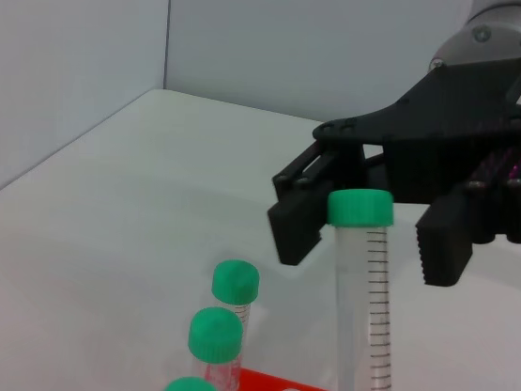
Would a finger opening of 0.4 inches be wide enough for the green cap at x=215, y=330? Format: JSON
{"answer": false}
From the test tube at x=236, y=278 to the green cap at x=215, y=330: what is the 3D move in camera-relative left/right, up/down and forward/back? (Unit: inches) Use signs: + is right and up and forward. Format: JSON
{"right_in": -0.3, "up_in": -0.6, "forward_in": -1.2}
